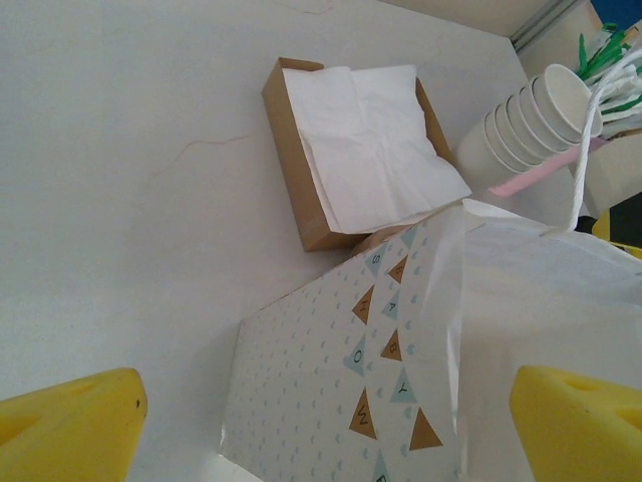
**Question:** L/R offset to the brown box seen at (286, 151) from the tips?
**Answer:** 4.2 centimeters to the left, approximately.

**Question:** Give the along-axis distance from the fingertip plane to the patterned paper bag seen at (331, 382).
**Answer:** About 5.9 centimeters, forward only.

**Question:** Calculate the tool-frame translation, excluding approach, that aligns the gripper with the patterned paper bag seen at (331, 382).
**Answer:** Go 0.2 centimeters to the right and 5.8 centimeters down.

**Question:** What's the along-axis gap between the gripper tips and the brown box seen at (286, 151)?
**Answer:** Still 35.5 centimeters.

